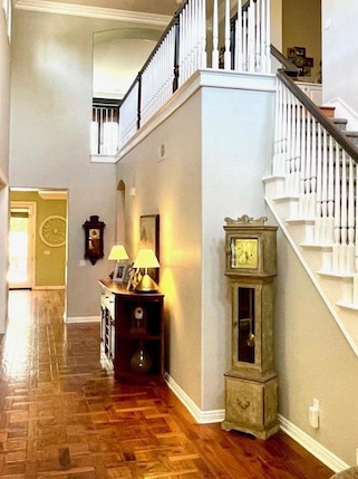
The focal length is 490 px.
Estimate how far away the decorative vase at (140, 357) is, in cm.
509.4
